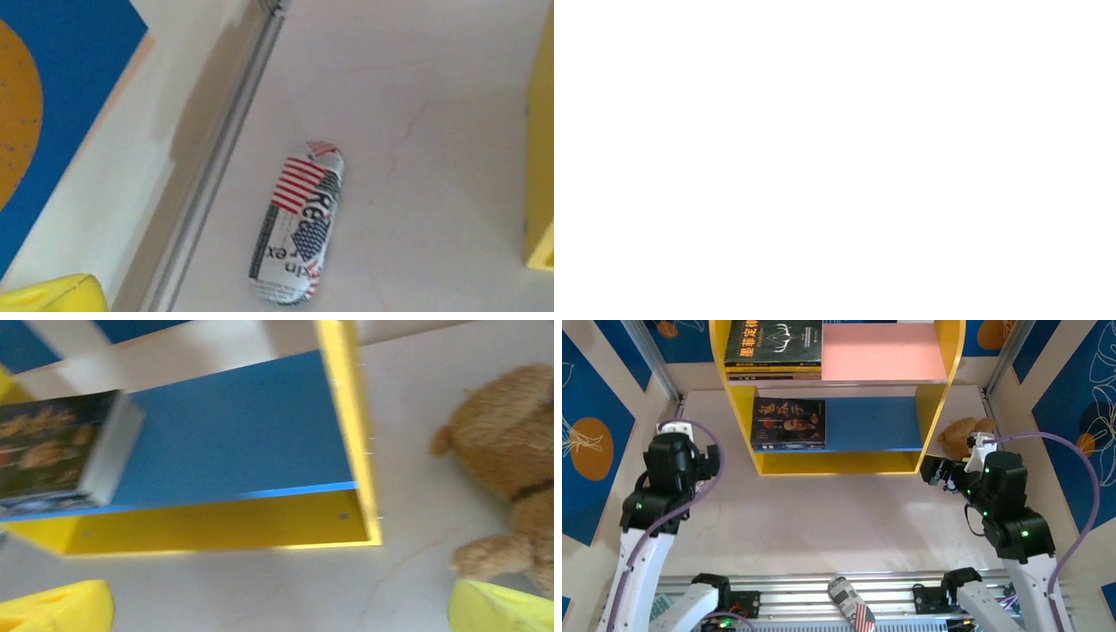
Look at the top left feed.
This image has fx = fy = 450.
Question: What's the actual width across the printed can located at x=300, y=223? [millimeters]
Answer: 62 mm.

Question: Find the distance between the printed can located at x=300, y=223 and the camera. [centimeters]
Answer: 40.3 cm.

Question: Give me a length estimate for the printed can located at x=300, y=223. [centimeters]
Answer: 15.8 cm.

